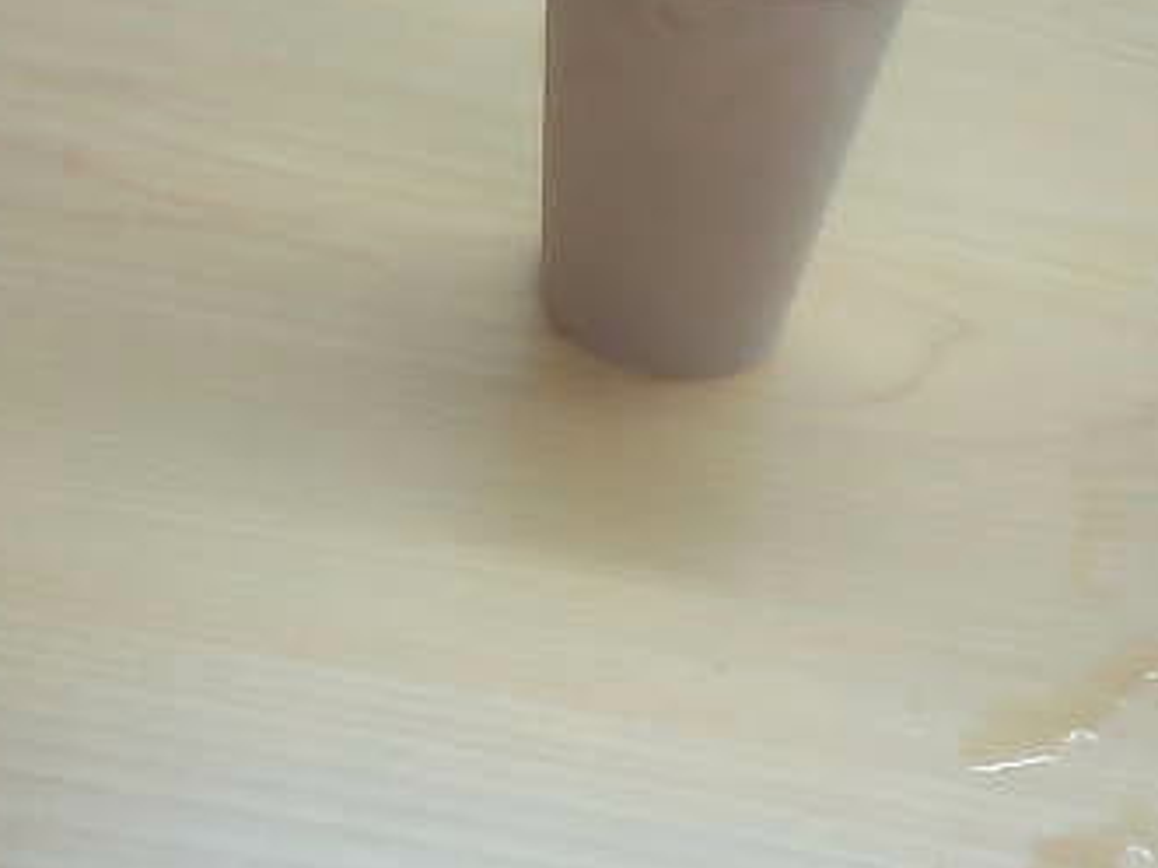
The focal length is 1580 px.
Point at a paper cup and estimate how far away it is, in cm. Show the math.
Pixel: (680, 187)
Opposite edges: (547, 85), (869, 85)
Span in the image = 869 - 547 = 322 px
Actual span ≈ 5.9 cm
Distance = focal length × actual span / span in the image = 1580 × 5.9 / 322 = 29.0 cm
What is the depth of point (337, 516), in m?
0.280
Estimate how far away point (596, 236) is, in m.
0.307
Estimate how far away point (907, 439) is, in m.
0.323
